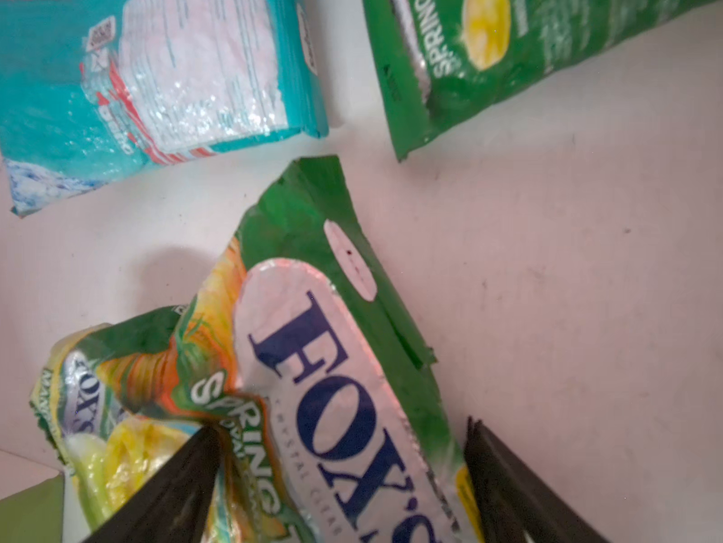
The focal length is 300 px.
Hey, is the teal packet at <124, 87> within 20 cm of your fingertips right now? Yep.
Need to know: does aligning with the green packet at <458, 53> require a leftward move of the jaws? Nope.
would 2 cm of forward travel leave the gripper short of the green packet at <458, 53> Yep.
Up or down in my own frame, to aim at the green packet at <458, 53>? Tell me briefly. Move up in the image.
